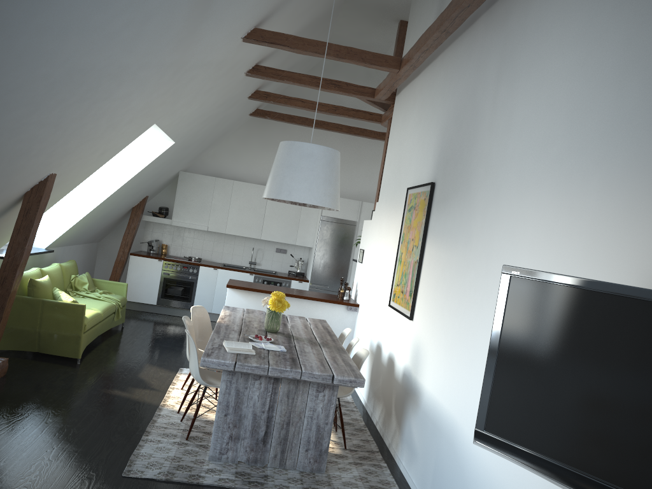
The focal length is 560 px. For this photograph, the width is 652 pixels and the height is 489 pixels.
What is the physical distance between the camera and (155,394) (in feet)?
17.2

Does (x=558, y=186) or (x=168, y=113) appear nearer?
(x=558, y=186)

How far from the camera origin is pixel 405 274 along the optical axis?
513 cm

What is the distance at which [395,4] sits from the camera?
7200 mm

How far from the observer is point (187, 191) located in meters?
9.39

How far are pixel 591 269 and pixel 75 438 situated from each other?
141 inches

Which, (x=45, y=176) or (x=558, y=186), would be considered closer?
(x=558, y=186)

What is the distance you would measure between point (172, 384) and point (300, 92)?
20.0ft

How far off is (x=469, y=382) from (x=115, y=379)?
3600 mm

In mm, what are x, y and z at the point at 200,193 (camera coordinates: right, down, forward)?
(-2088, -845, 9423)

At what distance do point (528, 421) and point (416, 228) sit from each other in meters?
3.28

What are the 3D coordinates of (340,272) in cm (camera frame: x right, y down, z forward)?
(24, 46, 942)

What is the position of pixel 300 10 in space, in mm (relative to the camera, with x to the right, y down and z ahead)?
(-279, -2592, 6255)

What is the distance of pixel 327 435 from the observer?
4.10 meters

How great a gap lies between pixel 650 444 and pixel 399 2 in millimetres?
6646

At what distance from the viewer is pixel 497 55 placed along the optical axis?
3830 millimetres

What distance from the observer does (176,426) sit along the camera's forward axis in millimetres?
4553

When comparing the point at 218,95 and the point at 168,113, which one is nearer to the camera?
the point at 168,113

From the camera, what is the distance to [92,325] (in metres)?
6.10

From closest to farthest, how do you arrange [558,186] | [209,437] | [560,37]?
1. [558,186]
2. [560,37]
3. [209,437]

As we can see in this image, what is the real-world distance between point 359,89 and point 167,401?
4.27 m

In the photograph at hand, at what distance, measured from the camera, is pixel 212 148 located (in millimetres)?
9776

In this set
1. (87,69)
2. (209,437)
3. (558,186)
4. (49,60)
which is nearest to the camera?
(558,186)
